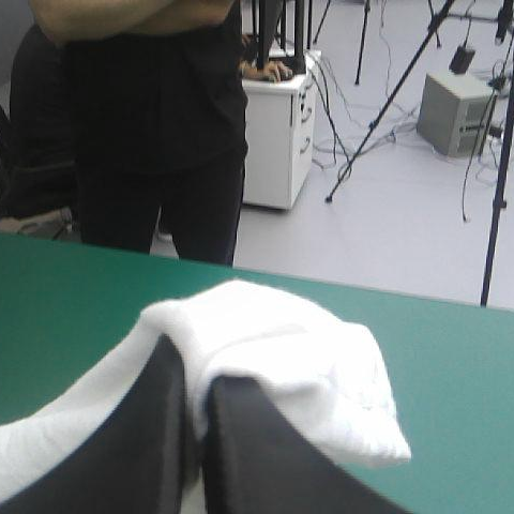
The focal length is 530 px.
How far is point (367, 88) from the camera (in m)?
3.268
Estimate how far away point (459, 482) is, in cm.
57.2
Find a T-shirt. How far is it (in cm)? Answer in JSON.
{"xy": [159, 102], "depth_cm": 101.0}
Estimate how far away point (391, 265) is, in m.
1.999
